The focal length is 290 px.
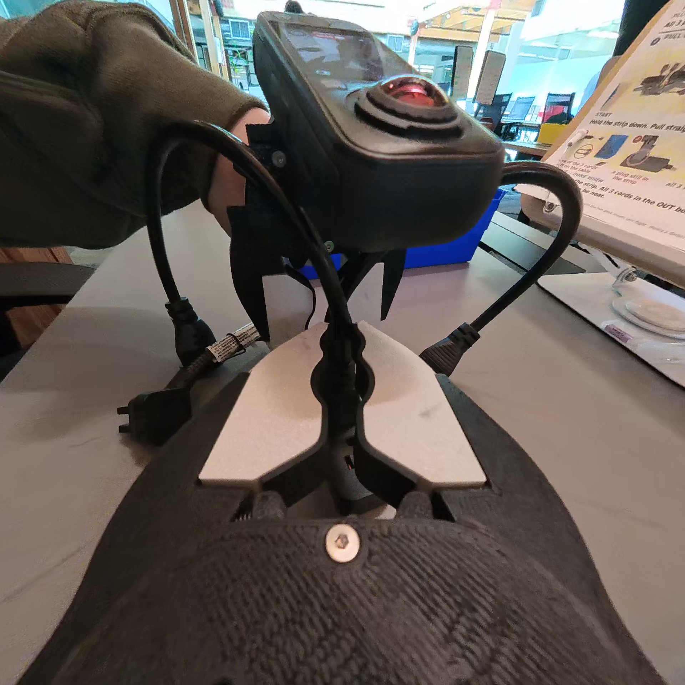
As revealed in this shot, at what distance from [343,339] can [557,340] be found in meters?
0.28

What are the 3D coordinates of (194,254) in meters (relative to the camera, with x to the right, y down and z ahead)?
(-0.223, -0.133, 0.432)

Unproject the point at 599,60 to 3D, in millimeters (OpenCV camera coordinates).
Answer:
(3711, -4071, 4143)

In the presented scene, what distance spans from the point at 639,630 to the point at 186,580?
8.40 inches

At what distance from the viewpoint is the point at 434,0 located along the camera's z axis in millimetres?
4688

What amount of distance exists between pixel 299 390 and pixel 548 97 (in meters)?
4.98

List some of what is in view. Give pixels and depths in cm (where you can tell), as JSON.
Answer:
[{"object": "ribbed connector", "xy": [446, 352], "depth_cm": 22.2}, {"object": "instruction sheet", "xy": [637, 148], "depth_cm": 27.1}, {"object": "olive sleeve", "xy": [92, 130], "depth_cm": 14.8}, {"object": "blue bin", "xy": [445, 248]}, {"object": "grey table", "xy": [556, 426], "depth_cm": 22.3}, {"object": "chair", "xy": [33, 285], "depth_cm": 36.4}]

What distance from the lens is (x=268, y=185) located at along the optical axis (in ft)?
0.37

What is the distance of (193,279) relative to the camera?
0.37m

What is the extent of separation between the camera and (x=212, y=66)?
4.27 metres

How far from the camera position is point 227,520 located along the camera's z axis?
56 millimetres

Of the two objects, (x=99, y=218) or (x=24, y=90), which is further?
(x=99, y=218)

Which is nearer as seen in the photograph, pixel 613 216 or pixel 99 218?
pixel 99 218

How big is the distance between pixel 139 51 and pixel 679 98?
1.377 ft

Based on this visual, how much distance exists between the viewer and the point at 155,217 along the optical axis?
0.15 meters

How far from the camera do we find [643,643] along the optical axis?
13.3 centimetres

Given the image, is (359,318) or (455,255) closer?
(359,318)

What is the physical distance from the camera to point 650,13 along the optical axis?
3.841 feet
